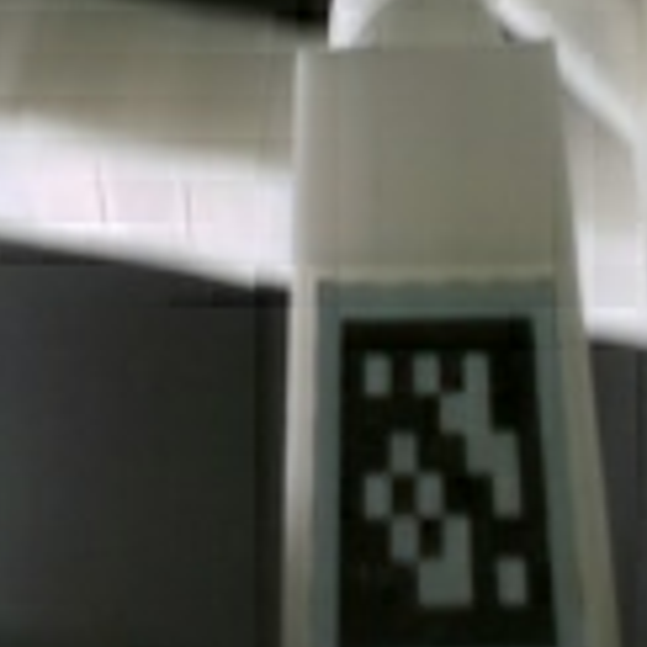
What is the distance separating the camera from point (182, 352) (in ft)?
0.854

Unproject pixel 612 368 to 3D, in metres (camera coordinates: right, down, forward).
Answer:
(0.087, 0.008, 0.245)

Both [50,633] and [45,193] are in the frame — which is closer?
[45,193]

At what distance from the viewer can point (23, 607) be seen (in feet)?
1.098

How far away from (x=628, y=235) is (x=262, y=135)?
0.085 meters

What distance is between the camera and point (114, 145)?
186 mm

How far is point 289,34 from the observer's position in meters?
0.200

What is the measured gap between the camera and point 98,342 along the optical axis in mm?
262

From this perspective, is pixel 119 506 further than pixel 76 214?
Yes

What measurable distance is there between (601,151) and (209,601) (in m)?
0.188

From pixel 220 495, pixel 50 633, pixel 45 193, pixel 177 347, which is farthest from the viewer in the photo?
pixel 50 633

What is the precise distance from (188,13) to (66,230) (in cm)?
4.0

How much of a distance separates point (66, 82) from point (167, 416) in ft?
0.316

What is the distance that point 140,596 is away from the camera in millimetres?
323

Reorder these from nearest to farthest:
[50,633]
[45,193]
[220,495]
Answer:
[45,193] < [220,495] < [50,633]

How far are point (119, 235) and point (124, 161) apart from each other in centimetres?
1.3

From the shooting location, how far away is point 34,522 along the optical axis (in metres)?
0.308

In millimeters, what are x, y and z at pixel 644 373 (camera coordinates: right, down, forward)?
(96, 9, 244)

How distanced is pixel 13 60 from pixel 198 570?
147mm

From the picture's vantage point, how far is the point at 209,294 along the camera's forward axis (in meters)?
0.248

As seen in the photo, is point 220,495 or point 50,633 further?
point 50,633

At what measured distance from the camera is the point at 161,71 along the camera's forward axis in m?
0.193

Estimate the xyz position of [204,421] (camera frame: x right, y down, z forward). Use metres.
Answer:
(-0.038, 0.018, 0.274)
